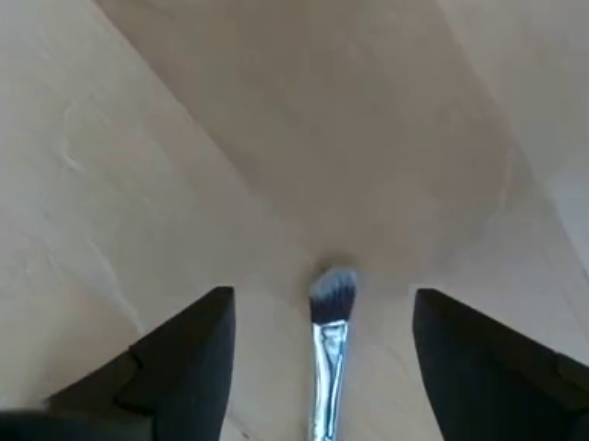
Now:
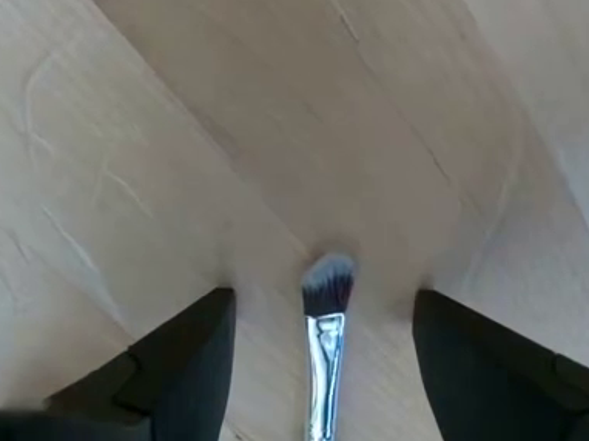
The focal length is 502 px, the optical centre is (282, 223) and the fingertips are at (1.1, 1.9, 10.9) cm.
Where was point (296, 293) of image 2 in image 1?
[304, 301]
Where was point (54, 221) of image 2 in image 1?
[81, 232]
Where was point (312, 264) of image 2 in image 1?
[319, 276]
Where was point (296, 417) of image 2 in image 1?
[300, 414]
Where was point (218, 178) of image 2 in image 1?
[233, 196]
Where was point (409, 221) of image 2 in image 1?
[407, 237]
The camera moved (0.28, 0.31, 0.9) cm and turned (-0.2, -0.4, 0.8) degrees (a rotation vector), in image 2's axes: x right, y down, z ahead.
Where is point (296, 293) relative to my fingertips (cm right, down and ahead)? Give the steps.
Match in image 1: (304, 301)
Lens distortion: small, but the shift is too small to rely on once the turn is undone
Estimated depth ≈ 10.8 cm
Right of the camera = (x - centre x) * depth / focal length = (296 - 282) * 10.8 / 502 = 0.3 cm
Down from the camera = (y - centre y) * depth / focal length = (293 - 223) * 10.8 / 502 = 1.5 cm
From the fingertips = (right, down, depth) - fingertips = (0.3, 1.5, 10.8) - (1.1, 1.9, 10.9) = (-0.8, -0.4, -0.1) cm
If I closed now, would that point be between the fingertips? yes
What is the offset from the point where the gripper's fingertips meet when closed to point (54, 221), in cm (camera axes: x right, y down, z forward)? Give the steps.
Match in image 1: (81, 232)
Lens distortion: small
With the camera's turn undone = (81, 232) rotated by (0.2, 0.4, -0.8) degrees = (85, 233)
Parallax in x = 85 - 54 = 31 px
Pixels from centre = 85 - 282 = -197 px
Depth = (focal length * move right - pixels from centre * move ahead) / parallax = (502 * 0.28 - (-197) * 0.9) / 31 = (140.56 - (-177.3)) / 31 = 317.86 / 31 = 10.3 cm
Right of the camera = (x - centre x) * depth / focal length = (54 - 282) * 10.3 / 502 = -4.7 cm
Down from the camera = (y - centre y) * depth / focal length = (221 - 223) * 10.3 / 502 = 0.0 cm
From the fingertips = (right, down, depth) - fingertips = (-4.7, 0.0, 10.3) - (1.1, 1.9, 10.9) = (-5.8, -1.9, -0.6) cm
If I closed now, would that point be between the fingertips? no
